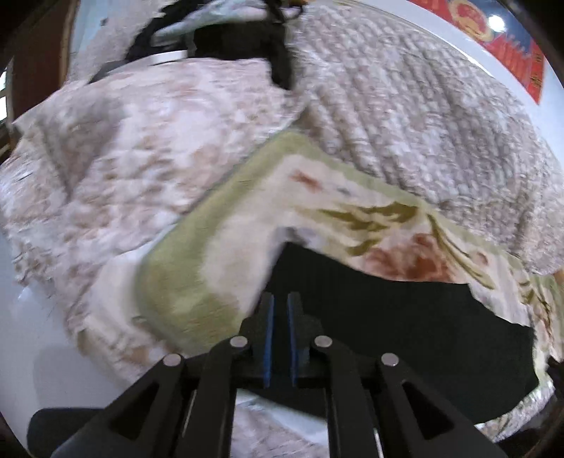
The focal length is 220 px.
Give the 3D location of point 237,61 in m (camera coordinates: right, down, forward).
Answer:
(-0.077, -0.333, 0.290)

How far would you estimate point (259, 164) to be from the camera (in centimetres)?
32.5

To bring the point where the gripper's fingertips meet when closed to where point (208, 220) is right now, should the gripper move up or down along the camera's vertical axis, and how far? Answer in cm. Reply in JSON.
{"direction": "up", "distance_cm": 5.8}

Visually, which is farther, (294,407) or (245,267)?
(245,267)

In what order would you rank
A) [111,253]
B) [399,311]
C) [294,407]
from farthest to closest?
1. [399,311]
2. [111,253]
3. [294,407]

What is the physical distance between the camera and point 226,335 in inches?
6.34

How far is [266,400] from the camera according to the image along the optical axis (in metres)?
0.135

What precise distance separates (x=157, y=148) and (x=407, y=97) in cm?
54.0

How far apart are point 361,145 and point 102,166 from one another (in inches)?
19.83

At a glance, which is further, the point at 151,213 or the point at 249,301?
the point at 151,213

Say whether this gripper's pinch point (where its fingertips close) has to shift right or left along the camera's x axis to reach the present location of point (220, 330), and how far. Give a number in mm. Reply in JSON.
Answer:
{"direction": "left", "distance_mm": 48}

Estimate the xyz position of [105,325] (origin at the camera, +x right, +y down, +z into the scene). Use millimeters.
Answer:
(-153, 74, 135)

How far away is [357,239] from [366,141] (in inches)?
11.49

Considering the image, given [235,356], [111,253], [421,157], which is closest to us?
[235,356]

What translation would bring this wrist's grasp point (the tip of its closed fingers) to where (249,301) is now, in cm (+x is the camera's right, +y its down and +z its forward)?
(-2.6, 1.9, 5.6)

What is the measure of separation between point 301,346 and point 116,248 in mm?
214

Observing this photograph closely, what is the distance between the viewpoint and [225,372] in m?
0.060

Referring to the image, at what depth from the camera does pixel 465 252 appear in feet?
1.199

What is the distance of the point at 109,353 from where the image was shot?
0.407 feet

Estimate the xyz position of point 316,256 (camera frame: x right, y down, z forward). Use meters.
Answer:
(0.041, 0.017, 0.237)

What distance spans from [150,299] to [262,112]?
0.344m

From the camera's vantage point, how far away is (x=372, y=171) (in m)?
0.480

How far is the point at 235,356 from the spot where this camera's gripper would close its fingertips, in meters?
0.064

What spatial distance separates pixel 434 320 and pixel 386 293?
7.9 cm

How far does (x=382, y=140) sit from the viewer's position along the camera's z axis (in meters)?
0.435

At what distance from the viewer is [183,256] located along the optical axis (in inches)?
7.66

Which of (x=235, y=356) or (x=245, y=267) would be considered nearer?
(x=235, y=356)
